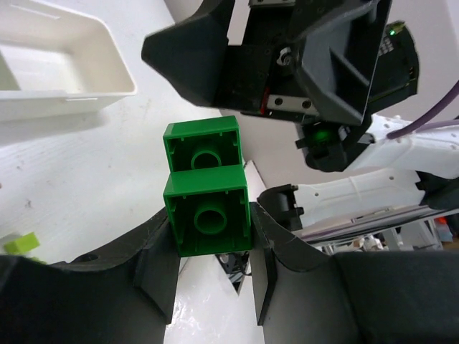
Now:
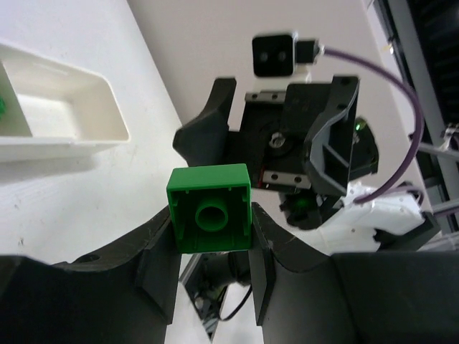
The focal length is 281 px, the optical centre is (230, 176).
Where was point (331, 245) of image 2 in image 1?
[365, 195]
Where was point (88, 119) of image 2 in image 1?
[91, 71]
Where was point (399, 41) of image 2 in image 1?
out of view
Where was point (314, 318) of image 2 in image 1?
on the gripper
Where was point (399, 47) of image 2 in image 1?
out of view
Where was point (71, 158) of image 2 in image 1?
[76, 115]
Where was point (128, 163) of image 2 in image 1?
[141, 118]
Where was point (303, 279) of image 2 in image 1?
on the gripper
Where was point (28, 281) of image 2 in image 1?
on the gripper
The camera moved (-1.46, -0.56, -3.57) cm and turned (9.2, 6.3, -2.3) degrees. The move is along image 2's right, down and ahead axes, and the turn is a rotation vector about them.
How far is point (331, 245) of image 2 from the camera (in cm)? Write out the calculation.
Match in image 1: (365, 195)
Lens distortion: small
With the camera's turn undone = (365, 195) rotated by (-9.2, -6.3, 2.3) degrees = (330, 244)
Disparity in x = 330 − 331 = -1 px, too small to triangulate
Estimated depth ≈ 49.6 cm
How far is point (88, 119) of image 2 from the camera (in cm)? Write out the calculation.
Match in image 1: (91, 71)
Lens distortion: small
With the camera's turn undone = (91, 71) rotated by (-9.2, -6.3, 2.3) degrees = (62, 109)
Disparity in x = 62 − 88 = -26 px
Pixels from centre = 62 − 230 = -168 px
Depth = (focal length × move right − pixels from centre × move ahead) / disparity = (281 × (-1.46) − (-168) × (-3.57)) / (-26) = (-410.26 − 599.76) / (-26) = -1010.02 / (-26) = 38.8 cm
